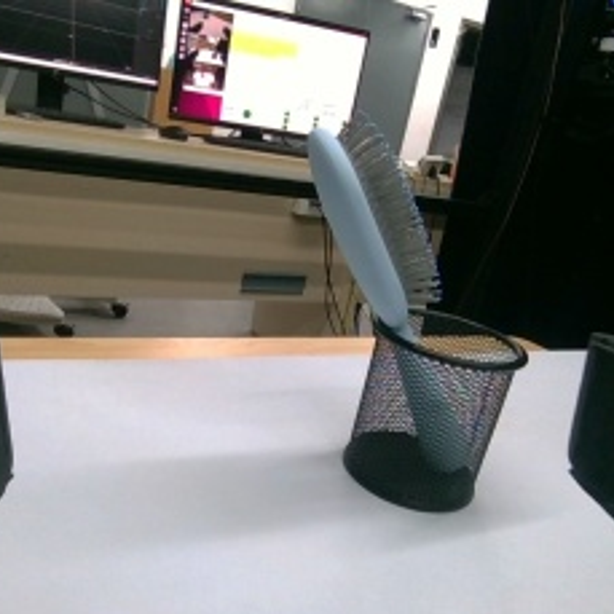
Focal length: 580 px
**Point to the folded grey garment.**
No folded grey garment in view.

